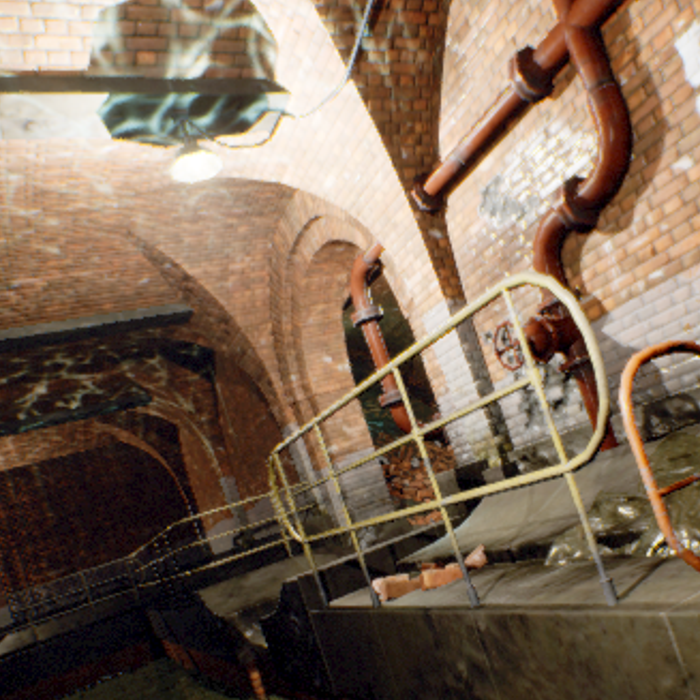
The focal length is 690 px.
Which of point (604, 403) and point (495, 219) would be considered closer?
point (604, 403)

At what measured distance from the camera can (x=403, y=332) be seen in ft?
53.0

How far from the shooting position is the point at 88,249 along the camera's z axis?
916 cm

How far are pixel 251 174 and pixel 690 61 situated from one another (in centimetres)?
463

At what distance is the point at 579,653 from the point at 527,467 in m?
3.62

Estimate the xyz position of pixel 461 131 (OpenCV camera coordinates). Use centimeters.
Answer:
(100, -184, 629)

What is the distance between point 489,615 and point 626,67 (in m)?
3.66

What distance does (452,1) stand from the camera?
612 cm

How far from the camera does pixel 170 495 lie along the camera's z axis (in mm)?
19420

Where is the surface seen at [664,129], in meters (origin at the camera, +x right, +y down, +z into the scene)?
(2.02, -1.37, 4.46)

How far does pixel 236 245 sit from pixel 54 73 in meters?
4.34

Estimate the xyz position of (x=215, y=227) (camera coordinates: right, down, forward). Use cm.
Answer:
(-170, -150, 961)

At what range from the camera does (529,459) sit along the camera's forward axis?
6.00 meters

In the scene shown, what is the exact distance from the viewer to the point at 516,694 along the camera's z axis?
2.94 metres

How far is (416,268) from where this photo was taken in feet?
22.5

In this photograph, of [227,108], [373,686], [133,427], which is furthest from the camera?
[133,427]

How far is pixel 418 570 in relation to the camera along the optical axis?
5389mm

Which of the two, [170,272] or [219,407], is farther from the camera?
[219,407]

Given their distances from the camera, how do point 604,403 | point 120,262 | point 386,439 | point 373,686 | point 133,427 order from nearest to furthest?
point 604,403, point 373,686, point 120,262, point 386,439, point 133,427

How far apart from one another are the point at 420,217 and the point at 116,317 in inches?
219

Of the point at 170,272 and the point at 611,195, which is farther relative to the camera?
the point at 170,272

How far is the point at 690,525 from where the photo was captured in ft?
9.44

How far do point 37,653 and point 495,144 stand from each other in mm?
14781
